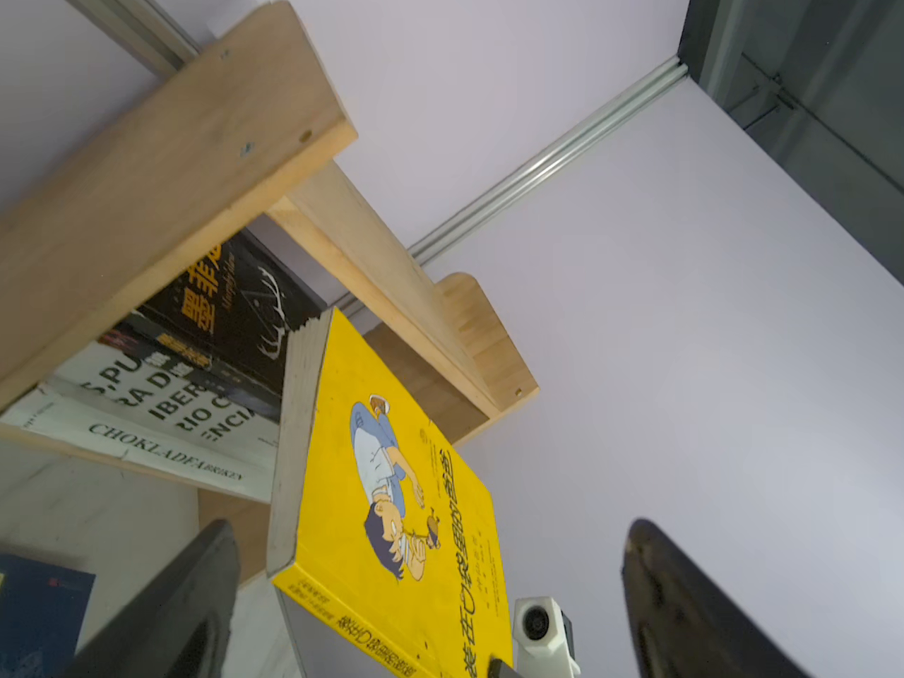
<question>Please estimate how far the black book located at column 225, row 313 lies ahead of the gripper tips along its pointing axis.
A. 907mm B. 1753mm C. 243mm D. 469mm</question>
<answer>C.</answer>
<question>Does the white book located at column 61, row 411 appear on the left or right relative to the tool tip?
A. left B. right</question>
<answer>A.</answer>
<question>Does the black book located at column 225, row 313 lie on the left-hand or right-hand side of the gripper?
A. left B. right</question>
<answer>A.</answer>
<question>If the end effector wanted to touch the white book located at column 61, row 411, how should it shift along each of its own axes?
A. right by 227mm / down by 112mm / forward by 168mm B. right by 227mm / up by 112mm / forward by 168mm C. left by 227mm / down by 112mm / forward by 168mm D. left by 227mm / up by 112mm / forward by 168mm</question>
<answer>C.</answer>
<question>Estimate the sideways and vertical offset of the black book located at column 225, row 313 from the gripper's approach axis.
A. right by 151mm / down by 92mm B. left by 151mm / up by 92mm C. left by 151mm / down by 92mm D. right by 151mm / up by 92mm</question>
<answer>C.</answer>
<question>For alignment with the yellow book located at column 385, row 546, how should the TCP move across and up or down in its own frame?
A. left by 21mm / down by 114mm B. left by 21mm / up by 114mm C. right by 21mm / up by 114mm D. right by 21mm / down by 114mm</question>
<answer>A.</answer>
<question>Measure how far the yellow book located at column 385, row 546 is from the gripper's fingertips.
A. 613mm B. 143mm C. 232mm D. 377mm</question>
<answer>B.</answer>
